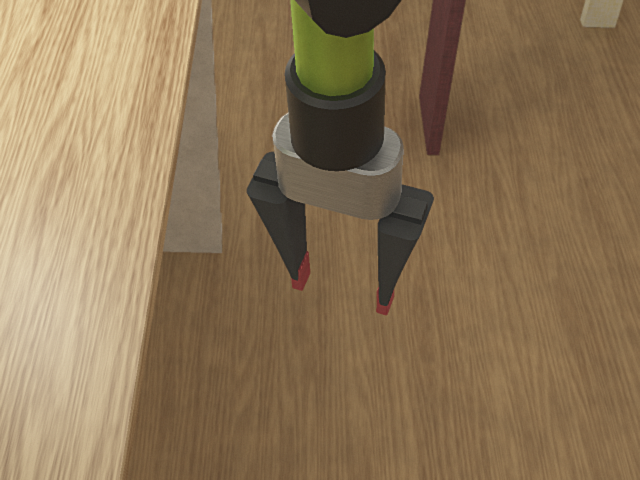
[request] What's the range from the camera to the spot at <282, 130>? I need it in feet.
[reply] 1.7 feet
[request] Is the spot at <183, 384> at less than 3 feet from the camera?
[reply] no
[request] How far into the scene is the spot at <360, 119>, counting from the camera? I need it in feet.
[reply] 1.6 feet
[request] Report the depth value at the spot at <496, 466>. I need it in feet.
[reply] 5.4 feet
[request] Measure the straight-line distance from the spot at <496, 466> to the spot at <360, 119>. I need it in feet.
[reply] 4.2 feet
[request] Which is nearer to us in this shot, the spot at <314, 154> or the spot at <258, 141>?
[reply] the spot at <314, 154>
